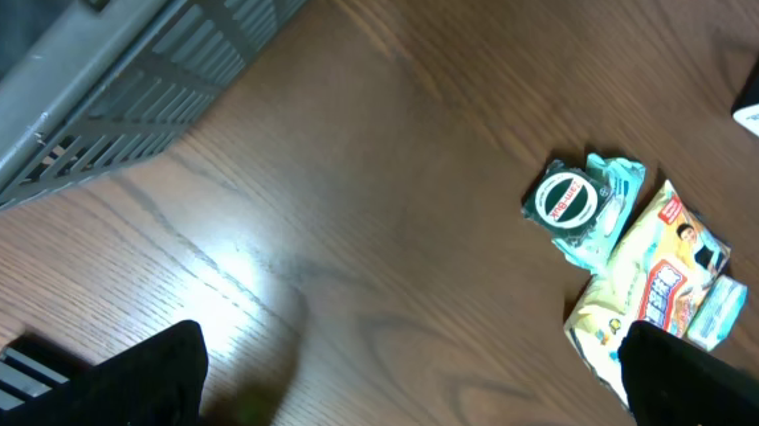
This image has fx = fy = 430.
Operator: Could you tell me the side and height adjustment to line the gripper up with the grey basket at pixel (90, 136)?
Robot: 14.4cm to the left, 1.1cm up
Operator: From fingertips to the teal packet at pixel (616, 172), what's the distance?
Robot: 38.8cm
